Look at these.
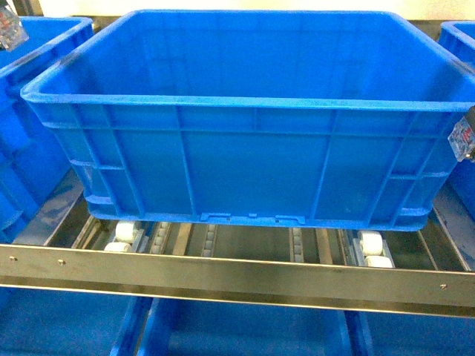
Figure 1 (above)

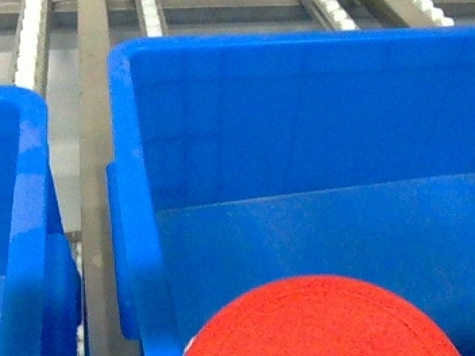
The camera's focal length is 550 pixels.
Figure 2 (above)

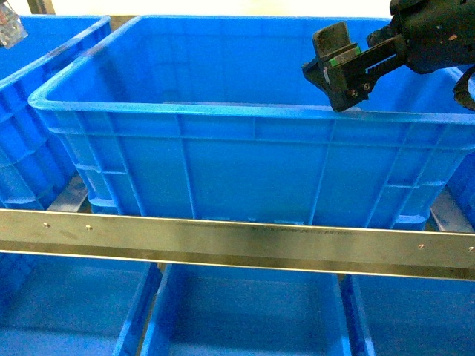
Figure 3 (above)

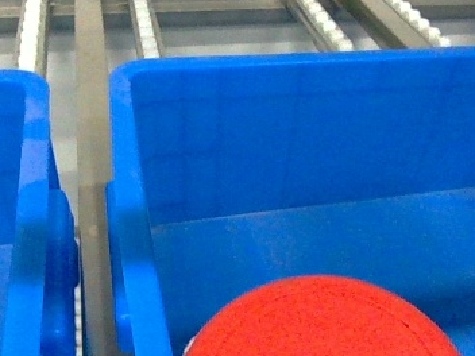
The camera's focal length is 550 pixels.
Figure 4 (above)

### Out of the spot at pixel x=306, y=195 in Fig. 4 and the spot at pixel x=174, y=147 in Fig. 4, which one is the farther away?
The spot at pixel x=306, y=195 in Fig. 4.

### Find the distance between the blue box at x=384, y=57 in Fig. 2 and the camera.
43.1 centimetres.

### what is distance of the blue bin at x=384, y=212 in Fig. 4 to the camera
52.8 centimetres.

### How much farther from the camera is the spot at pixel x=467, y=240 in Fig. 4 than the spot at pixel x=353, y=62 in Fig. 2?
8.1 centimetres.

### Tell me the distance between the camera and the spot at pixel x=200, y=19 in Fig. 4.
101.2 centimetres.

